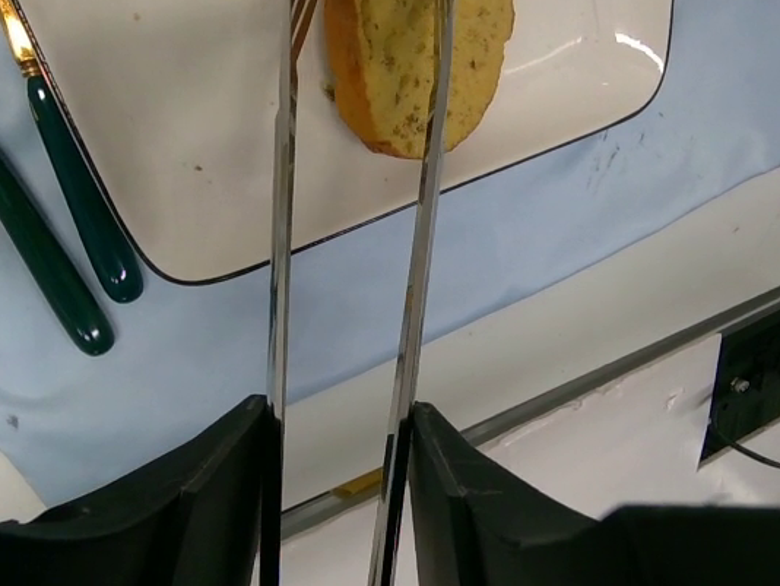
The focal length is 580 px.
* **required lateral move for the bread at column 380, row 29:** Right
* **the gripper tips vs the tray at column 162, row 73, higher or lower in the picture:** Lower
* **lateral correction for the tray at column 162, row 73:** Left
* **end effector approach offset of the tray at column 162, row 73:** 0.111 metres
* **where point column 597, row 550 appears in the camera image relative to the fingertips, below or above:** Below
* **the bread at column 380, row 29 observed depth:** 0.195 metres
